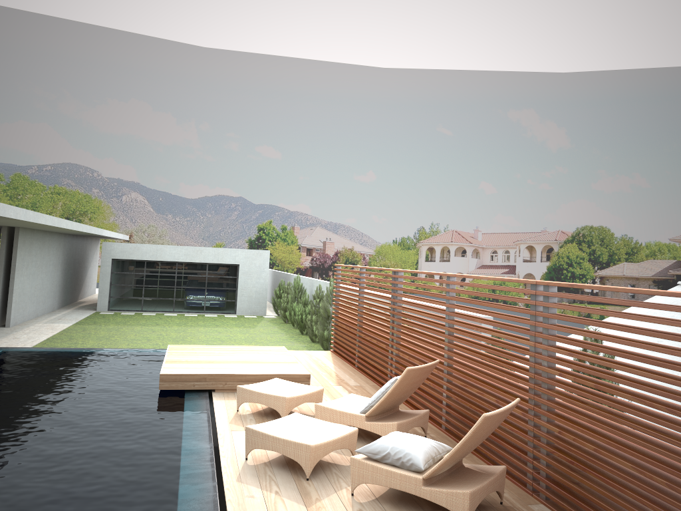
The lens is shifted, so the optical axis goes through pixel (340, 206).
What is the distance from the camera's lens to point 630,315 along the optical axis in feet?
12.6

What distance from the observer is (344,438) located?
5251 millimetres

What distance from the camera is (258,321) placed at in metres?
22.6

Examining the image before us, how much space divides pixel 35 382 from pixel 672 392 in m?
7.59

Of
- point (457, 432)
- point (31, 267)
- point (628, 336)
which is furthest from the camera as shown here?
point (31, 267)

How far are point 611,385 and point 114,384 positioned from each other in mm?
6451

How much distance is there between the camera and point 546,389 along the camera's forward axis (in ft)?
15.4

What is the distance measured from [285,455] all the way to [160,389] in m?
3.22

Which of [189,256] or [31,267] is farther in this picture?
[189,256]

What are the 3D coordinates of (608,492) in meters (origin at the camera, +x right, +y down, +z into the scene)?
(1.80, 1.92, 3.94)

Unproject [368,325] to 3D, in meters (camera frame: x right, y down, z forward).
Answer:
(0.46, 1.93, 9.51)

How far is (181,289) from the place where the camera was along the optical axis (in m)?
24.5

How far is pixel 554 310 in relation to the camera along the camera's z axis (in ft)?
15.7

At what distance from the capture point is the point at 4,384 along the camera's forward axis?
303 inches

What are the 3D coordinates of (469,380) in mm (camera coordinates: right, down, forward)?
(1305, 1763, 5931)

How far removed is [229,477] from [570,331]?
298 centimetres

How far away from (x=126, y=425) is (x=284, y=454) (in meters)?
2.12

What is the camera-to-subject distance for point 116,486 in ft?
15.0

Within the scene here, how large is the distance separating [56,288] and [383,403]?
20.8 meters

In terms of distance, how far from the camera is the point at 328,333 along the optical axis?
15.4 meters

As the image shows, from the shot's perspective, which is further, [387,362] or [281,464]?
[387,362]

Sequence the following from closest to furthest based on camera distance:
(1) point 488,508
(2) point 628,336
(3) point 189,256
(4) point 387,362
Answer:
(1) point 488,508, (4) point 387,362, (2) point 628,336, (3) point 189,256

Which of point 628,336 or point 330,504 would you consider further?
point 628,336
